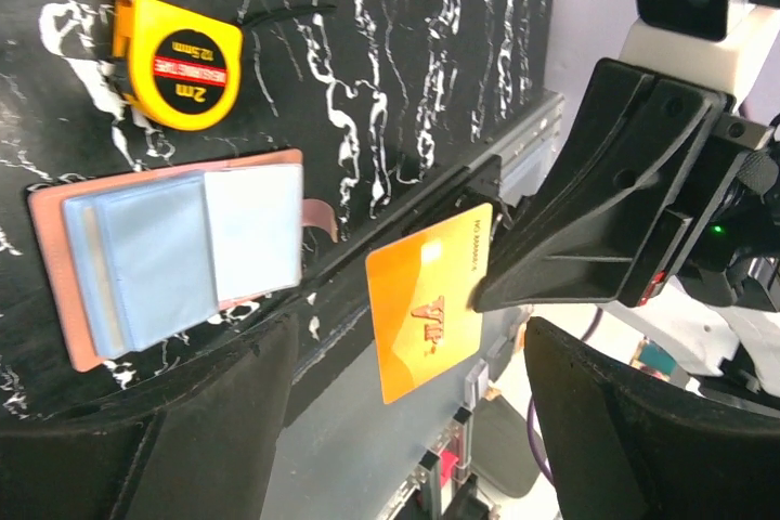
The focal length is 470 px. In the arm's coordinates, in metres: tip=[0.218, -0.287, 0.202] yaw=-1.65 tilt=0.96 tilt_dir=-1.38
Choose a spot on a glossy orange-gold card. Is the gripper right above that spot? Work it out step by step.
Glossy orange-gold card: at (425, 271)
Going straight down, the gripper lands at: (116, 170)
Offset right in the picture ≈ 0.023 m
Offset up in the picture ≈ 0.001 m
Picture right, in the arm's axes = (cos(yaw), sin(yaw)) = (cos(-1.65), sin(-1.65)) = (-0.079, -0.997)
Picture up, in the arm's axes = (-sin(yaw), cos(yaw)) = (0.997, -0.079)
Move = offset right · picture right + offset up · picture up = 0.023 · (-0.079, -0.997) + 0.001 · (0.997, -0.079) = (-0.001, -0.023) m
New position = tip + move = (0.218, -0.287) + (-0.001, -0.023) = (0.217, -0.310) m
Length of the move = √((-0.001)² + (-0.023)²) = 0.023 m
Lined up (within 0.02 m)? 0.023 ≥ 0.02, so no
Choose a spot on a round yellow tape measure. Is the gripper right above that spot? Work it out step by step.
Round yellow tape measure: at (176, 51)
Going straight down, the gripper lands at: (116, 170)
Offset right in the picture ≈ 0.038 m
Offset up in the picture ≈ 0.052 m
Picture right, in the arm's axes = (cos(yaw), sin(yaw)) = (cos(-1.65), sin(-1.65)) = (-0.079, -0.997)
Picture up, in the arm's axes = (-sin(yaw), cos(yaw)) = (0.997, -0.079)
Move = offset right · picture right + offset up · picture up = 0.038 · (-0.079, -0.997) + 0.052 · (0.997, -0.079) = (0.049, -0.042) m
New position = tip + move = (0.218, -0.287) + (0.049, -0.042) = (0.267, -0.329) m
Length of the move = √(0.049² + (-0.042)²) = 0.065 m
Lined up (within 0.02 m)? 0.065 ≥ 0.02, so no
